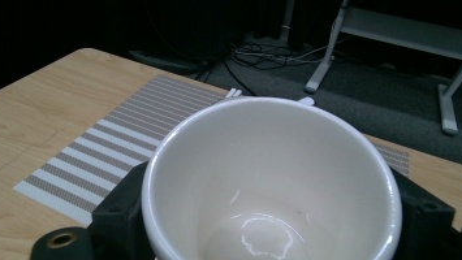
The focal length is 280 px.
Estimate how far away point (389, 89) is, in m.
1.82
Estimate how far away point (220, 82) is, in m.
1.74
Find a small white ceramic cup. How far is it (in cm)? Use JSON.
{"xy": [271, 198], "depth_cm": 11.5}
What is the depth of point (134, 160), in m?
0.38
